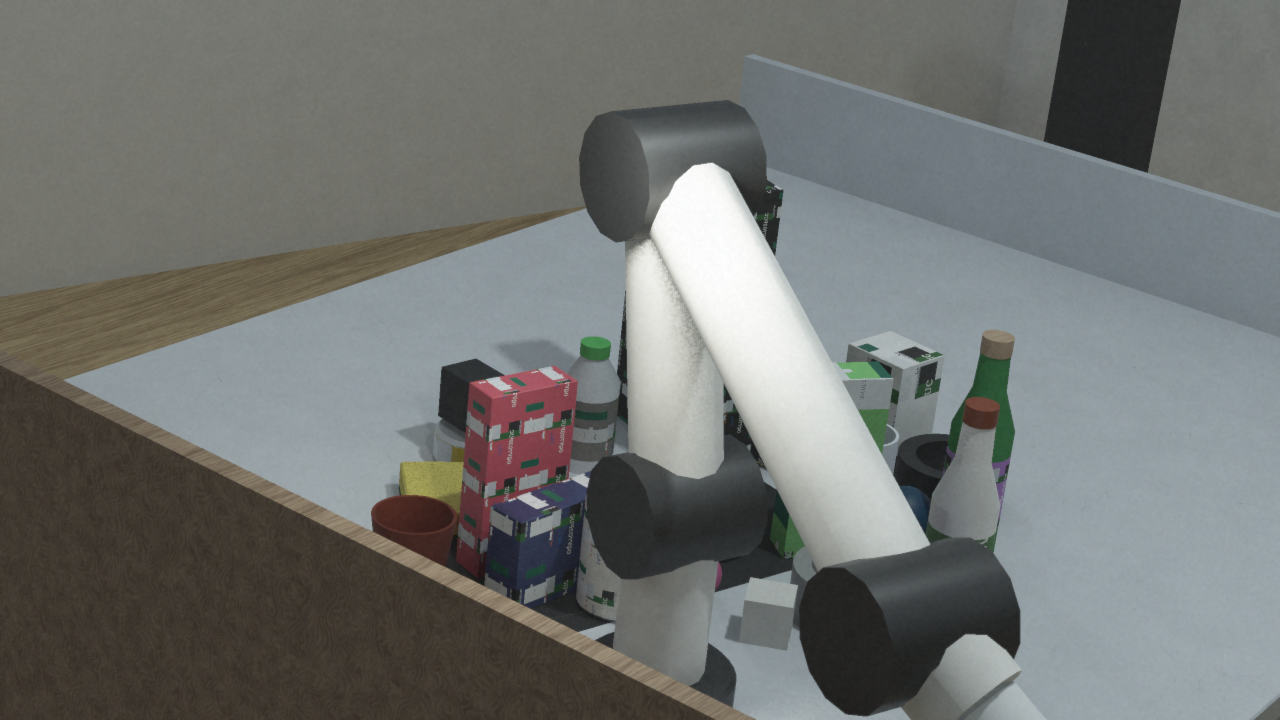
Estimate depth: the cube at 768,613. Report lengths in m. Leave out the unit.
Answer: 2.04
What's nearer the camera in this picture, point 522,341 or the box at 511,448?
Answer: box at 511,448
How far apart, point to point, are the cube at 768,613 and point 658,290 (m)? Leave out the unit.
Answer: 0.38
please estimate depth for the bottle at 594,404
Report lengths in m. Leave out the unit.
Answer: 2.30
